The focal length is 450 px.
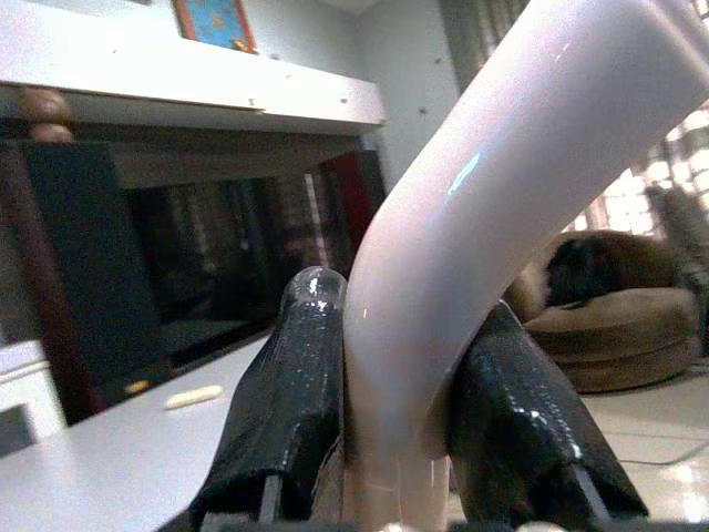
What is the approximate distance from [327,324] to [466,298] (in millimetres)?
23

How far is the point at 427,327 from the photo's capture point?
2.51 inches

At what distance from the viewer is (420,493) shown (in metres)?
0.076

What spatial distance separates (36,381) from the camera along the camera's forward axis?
36.83 inches

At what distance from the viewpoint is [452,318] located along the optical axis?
6.4 centimetres

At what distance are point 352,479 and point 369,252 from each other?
0.127ft

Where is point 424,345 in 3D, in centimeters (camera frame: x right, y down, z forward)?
(1.0, 1.2, 6.5)

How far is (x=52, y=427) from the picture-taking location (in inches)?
36.62

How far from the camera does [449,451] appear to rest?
0.074 meters

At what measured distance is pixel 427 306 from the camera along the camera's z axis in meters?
0.063

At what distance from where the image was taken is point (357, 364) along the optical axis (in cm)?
6.9

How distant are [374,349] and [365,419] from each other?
0.041 feet

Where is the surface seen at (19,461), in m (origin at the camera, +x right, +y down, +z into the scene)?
(-0.668, 0.395, 0.900)

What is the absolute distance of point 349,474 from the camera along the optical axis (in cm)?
7.5

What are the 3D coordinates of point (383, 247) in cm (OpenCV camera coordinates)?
(0.4, -0.2, 6.6)

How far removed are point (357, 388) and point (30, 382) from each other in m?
1.111
